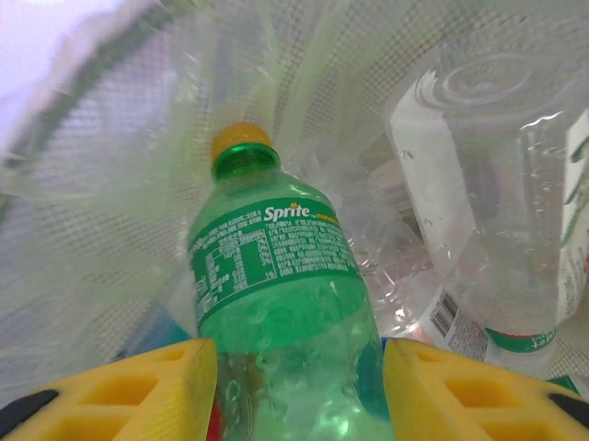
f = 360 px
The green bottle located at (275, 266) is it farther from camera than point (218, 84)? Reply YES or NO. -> NO.
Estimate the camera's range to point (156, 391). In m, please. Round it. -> 0.06 metres.
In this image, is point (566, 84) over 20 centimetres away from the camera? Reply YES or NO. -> NO.
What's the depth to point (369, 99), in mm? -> 174 millimetres.
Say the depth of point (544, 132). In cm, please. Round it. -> 10 centimetres.
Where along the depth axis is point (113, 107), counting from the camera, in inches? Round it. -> 5 inches.
